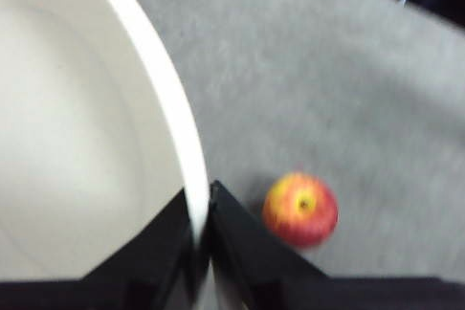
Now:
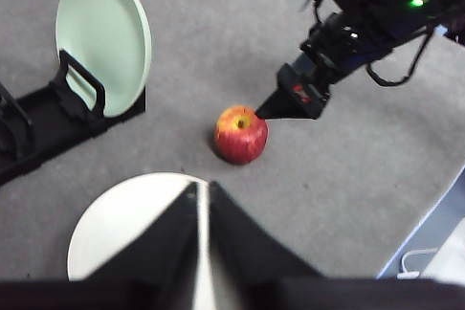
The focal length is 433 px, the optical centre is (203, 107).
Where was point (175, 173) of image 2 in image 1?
hidden
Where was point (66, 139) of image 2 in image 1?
hidden
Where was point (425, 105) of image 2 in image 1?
[462, 121]
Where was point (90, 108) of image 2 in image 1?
hidden
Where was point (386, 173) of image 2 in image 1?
[454, 226]
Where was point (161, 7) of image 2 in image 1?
hidden
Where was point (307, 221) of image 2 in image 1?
out of view
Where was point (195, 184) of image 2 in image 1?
moved
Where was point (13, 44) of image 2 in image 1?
out of view
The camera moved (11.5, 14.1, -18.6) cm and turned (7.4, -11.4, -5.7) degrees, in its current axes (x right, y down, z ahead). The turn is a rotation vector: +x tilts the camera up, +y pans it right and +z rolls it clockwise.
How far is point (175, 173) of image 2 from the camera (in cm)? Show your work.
Match in image 1: hidden, so can't triangulate
Depth: about 56.4 cm
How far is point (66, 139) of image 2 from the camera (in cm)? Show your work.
Match in image 1: hidden, so can't triangulate
Depth: about 57.4 cm
